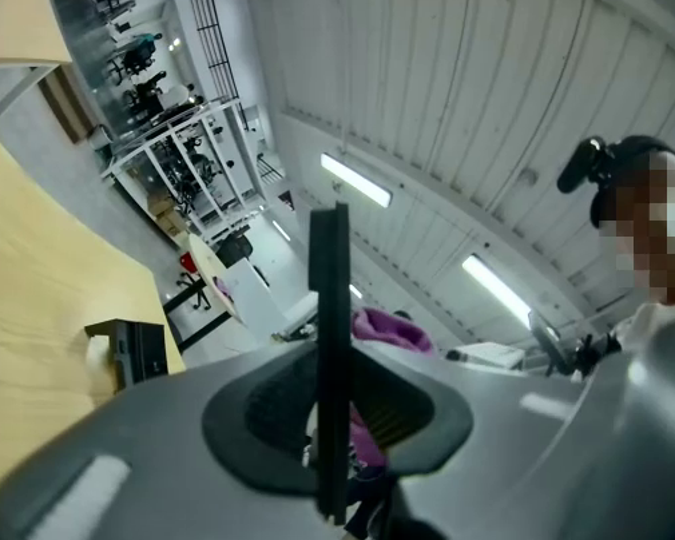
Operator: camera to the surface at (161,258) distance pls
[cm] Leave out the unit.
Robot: 216.4
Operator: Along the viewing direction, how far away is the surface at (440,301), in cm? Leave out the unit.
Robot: 312.4
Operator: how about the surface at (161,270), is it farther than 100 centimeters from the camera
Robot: Yes.
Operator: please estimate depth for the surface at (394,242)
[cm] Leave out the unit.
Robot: 309.2
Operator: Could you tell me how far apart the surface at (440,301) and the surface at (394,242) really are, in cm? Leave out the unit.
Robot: 122.2
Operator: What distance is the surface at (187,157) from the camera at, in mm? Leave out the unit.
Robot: 1945
